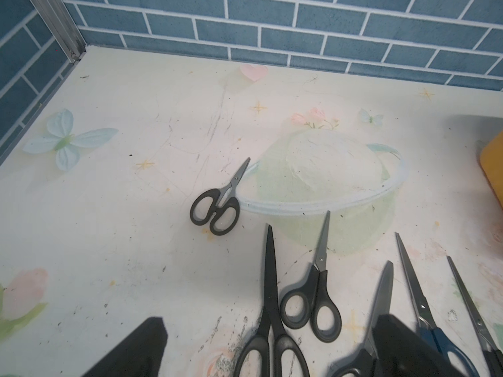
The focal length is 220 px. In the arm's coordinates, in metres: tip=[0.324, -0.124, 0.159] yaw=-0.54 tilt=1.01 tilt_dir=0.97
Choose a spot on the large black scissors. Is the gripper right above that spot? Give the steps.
Large black scissors: at (257, 344)
Spot straight below the gripper: (253, 326)
Error right in the image ≈ 0.004 m
Error up in the image ≈ -0.014 m
Image right, in the arm's axes = (cos(yaw), sin(yaw)) = (cos(-0.54), sin(-0.54)) = (0.858, -0.514)
Image up, in the arm's axes = (-sin(yaw), cos(yaw)) = (0.514, 0.858)
Move = error right * image right + error up * image up = 0.004 * (0.858, -0.514) + (-0.014) * (0.514, 0.858) = (-0.004, -0.014) m
Target = tip + move = (0.324, -0.124) + (-0.004, -0.014) = (0.320, -0.138) m
Distance to move = sqrt((-0.004)^2 + (-0.014)^2) = 0.015 m
Lined up (within 0.02 m)? 0.015 < 0.02, so yes
